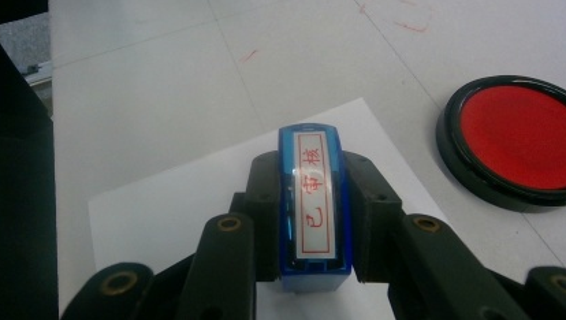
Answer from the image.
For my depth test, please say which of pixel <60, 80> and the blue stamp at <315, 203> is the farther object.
It's pixel <60, 80>.

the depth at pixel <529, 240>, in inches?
The depth is 5.0 inches.

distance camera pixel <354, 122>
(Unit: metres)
About 0.156 metres from the camera.

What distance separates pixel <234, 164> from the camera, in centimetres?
Roughly 14.8 centimetres.

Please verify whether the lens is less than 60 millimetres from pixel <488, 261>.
no

